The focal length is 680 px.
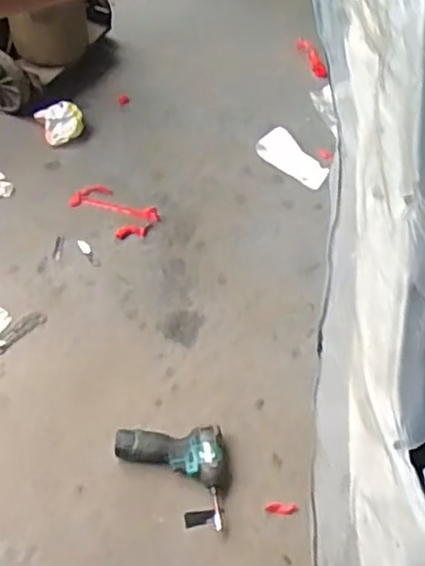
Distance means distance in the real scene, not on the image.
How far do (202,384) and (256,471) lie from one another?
0.209m

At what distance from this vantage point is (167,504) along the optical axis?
1.324 m

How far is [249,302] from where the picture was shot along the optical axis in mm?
1555

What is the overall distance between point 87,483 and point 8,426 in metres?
0.201

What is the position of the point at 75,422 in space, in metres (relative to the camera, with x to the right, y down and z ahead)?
(-0.277, 0.279, 1.397)

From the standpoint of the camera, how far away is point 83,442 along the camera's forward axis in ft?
4.525

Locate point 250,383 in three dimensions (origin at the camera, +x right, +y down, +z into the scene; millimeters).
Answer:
(79, 208, 1460)

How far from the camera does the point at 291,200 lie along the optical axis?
173.1 cm

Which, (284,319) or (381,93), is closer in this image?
(381,93)

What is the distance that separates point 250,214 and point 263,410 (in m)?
0.518

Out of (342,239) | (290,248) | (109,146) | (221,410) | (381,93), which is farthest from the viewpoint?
(109,146)

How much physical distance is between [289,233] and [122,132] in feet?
1.906

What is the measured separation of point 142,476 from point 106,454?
0.083 meters

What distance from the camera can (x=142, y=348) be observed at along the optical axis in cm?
150.7

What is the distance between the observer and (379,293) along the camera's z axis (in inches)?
21.28

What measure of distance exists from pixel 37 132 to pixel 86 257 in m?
0.453

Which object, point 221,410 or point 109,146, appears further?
point 109,146

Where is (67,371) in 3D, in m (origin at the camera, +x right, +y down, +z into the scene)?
(-0.310, 0.185, 1.459)

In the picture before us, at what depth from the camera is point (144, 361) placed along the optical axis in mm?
1489

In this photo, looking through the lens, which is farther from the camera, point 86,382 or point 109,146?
point 109,146

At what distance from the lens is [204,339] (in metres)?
1.518

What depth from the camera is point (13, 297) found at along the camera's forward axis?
1534 mm

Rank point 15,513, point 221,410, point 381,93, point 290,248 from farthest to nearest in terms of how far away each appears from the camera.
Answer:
point 290,248, point 221,410, point 15,513, point 381,93
